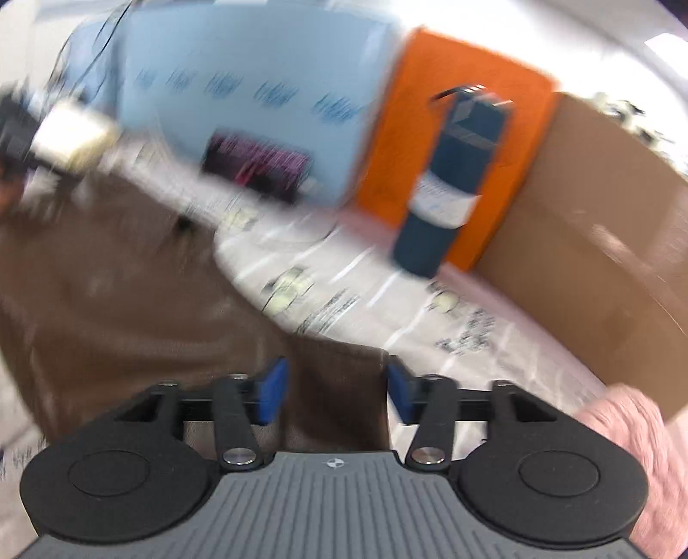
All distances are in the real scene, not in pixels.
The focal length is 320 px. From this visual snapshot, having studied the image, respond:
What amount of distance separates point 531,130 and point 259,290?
1.089 ft

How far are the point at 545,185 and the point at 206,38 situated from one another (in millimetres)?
483

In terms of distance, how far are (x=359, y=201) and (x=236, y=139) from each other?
0.639ft

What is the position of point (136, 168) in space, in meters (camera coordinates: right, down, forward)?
(-0.319, -0.185, 0.398)

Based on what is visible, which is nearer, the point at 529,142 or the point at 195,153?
the point at 529,142

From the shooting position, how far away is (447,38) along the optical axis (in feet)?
0.922

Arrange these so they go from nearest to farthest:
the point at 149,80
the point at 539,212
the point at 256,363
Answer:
the point at 256,363, the point at 539,212, the point at 149,80

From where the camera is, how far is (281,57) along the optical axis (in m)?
0.315

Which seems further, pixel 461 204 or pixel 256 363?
pixel 461 204

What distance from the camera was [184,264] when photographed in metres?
0.263

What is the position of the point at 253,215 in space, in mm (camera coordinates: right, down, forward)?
(-112, -92, 393)

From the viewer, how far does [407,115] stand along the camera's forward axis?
13.96 inches

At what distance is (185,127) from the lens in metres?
0.404

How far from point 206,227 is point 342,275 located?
152 millimetres

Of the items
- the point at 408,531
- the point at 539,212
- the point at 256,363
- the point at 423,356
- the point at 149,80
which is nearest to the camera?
the point at 408,531

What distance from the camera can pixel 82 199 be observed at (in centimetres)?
28.9

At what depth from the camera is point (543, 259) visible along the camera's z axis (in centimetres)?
33.3

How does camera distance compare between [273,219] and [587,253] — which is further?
[273,219]

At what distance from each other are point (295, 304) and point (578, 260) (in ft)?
1.080

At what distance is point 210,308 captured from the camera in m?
0.239

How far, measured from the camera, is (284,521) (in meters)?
0.043

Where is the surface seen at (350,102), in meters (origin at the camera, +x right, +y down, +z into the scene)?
(0.011, -0.215, 0.329)

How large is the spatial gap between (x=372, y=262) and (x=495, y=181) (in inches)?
6.92
